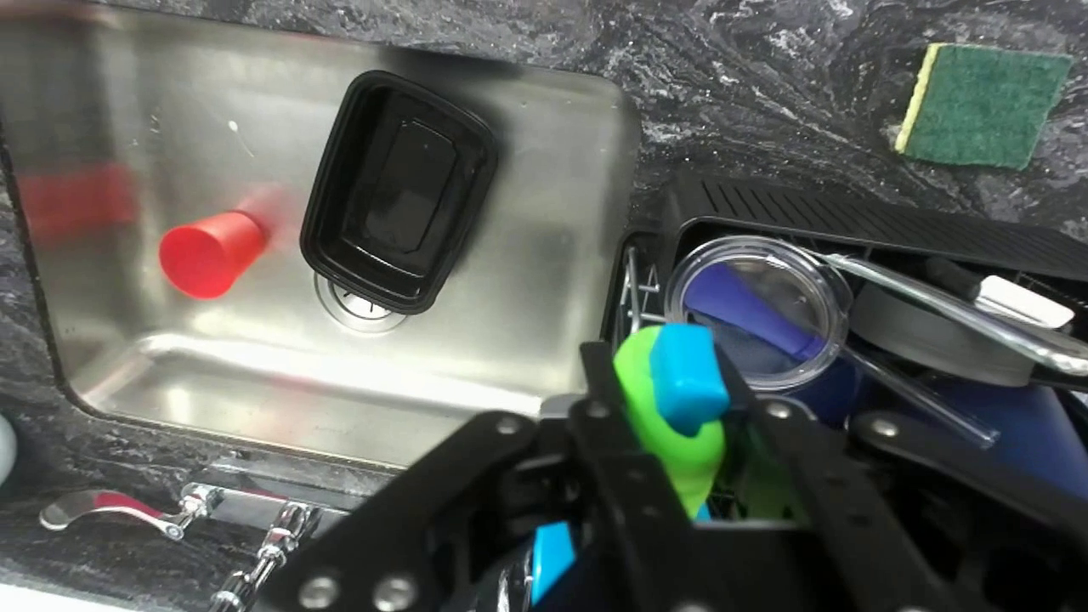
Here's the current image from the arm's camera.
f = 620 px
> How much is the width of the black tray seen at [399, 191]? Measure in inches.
roughly 6.3 inches
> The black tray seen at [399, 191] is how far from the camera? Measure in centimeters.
Roughly 65.6 centimeters from the viewpoint.
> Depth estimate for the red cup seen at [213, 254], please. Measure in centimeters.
Somewhere near 62.4 centimeters.
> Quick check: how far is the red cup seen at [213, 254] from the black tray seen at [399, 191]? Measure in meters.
Roughly 0.194 meters in a straight line.
